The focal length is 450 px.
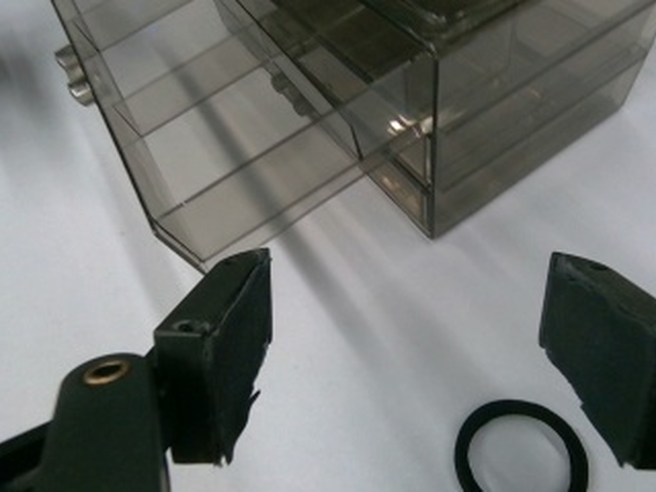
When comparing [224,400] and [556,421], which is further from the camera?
[556,421]

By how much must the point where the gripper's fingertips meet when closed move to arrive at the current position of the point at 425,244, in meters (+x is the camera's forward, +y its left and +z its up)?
(0.100, -0.029, 0.007)

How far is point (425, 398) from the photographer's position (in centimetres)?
17.6

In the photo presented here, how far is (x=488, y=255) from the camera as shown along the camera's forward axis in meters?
0.202

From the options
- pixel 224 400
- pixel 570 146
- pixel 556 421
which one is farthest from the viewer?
pixel 570 146

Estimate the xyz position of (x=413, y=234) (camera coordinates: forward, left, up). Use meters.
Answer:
(0.216, -0.042, 0.006)

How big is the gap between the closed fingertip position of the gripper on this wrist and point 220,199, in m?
0.056

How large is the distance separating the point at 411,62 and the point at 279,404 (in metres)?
0.142

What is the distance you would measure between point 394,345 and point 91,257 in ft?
0.564

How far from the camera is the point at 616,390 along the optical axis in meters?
0.072

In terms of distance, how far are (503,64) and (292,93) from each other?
0.478 feet

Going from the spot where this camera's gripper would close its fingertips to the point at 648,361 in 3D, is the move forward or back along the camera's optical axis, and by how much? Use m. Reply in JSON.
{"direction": "back", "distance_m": 0.047}

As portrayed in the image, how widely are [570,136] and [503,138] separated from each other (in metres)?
0.064

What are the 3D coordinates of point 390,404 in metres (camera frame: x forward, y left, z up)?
(0.178, -0.025, -0.064)

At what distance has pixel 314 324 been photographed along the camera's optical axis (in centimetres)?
20.3

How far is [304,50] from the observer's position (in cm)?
21.9

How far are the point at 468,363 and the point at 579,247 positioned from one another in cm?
7.6

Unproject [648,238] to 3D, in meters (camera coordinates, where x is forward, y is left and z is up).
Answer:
(0.189, -0.145, 0.003)

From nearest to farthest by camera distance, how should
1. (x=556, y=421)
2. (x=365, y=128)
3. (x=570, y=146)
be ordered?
1. (x=365, y=128)
2. (x=556, y=421)
3. (x=570, y=146)

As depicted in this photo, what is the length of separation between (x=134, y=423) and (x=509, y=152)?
0.181 m

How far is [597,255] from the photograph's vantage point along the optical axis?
191mm

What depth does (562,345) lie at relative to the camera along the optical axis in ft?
0.293

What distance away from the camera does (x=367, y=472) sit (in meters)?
0.168

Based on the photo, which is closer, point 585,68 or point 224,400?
point 224,400

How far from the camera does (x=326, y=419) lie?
18.1cm

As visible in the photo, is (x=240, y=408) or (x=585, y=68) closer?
(x=240, y=408)

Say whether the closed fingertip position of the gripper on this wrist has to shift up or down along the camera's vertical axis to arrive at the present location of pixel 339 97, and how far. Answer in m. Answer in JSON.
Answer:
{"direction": "up", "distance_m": 0.076}
